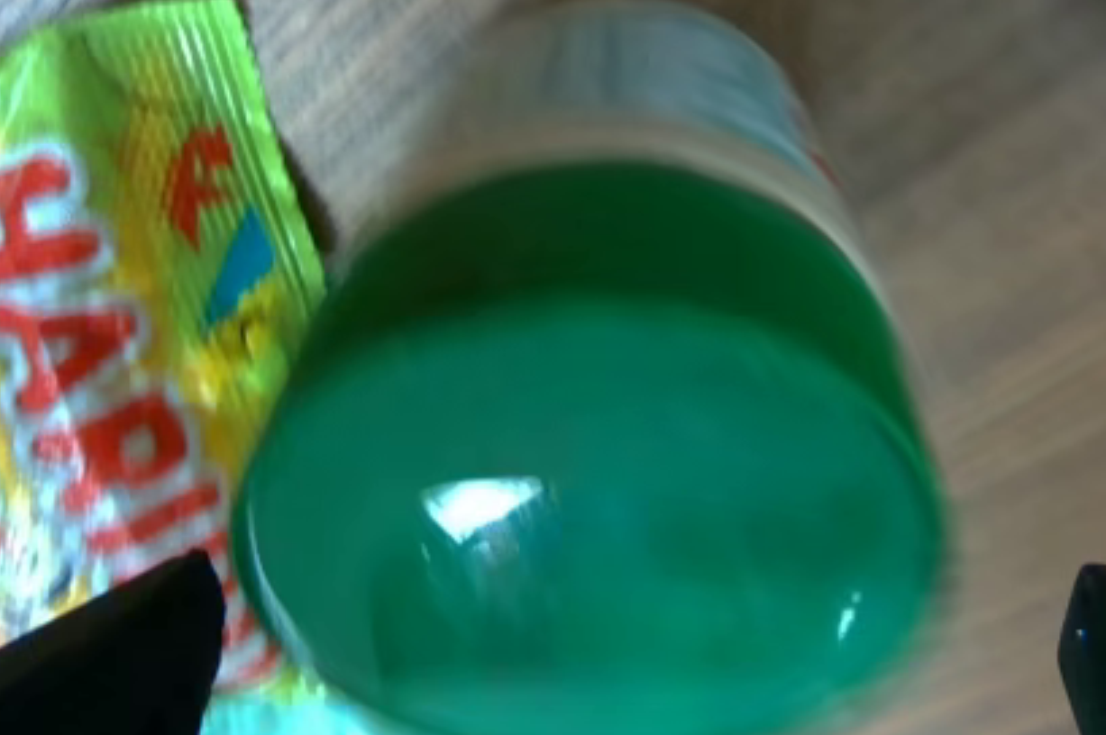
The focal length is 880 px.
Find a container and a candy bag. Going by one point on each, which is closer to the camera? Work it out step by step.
Container: pixel (590, 512), depth ~ 7.4 cm
Candy bag: pixel (58, 282), depth ~ 13.2 cm
Comparison: 7.4 < 13.2
Answer: container
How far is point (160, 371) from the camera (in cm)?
14.3
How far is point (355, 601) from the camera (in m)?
0.079
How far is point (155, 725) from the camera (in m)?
0.083
